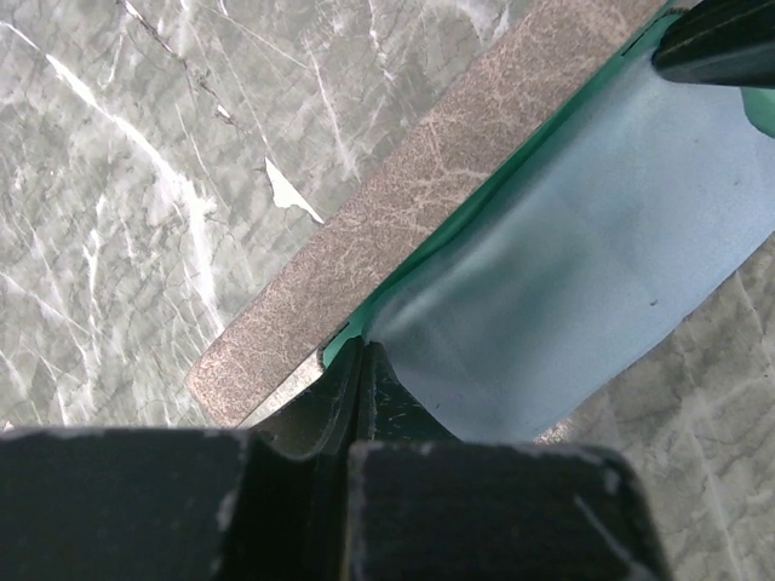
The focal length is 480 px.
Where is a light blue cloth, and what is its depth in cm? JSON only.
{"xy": [644, 202], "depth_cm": 13.5}
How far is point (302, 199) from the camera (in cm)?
18.3
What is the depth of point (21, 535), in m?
0.030
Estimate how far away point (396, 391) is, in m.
0.100
